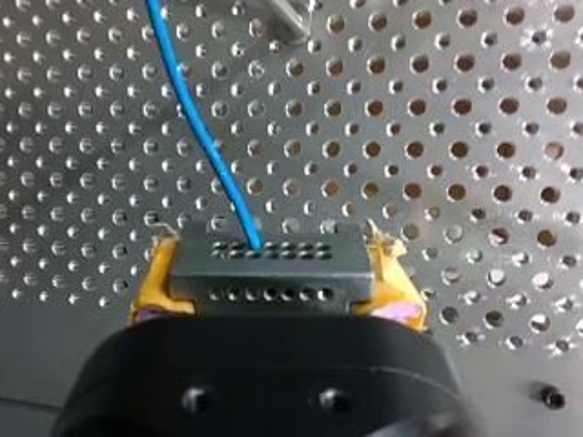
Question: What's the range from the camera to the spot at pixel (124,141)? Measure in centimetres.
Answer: 30.9 centimetres

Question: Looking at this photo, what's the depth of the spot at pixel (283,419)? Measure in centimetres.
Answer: 7.0 centimetres

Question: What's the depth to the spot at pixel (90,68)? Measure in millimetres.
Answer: 313 millimetres

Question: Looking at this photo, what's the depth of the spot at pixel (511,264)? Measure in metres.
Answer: 0.274 metres

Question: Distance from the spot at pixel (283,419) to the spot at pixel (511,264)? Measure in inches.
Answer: 9.1 inches

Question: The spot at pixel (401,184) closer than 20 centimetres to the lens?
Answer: No

